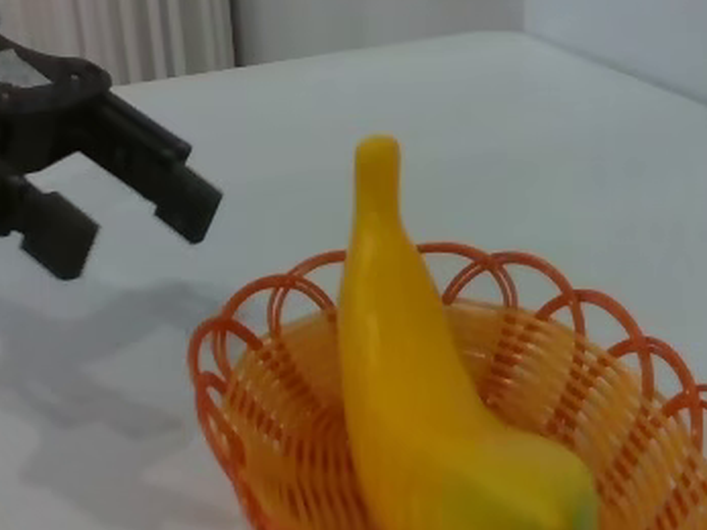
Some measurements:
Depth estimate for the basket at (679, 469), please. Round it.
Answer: 31 cm
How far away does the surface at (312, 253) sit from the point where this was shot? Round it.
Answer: 52 cm
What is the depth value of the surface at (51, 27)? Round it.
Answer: 160 cm
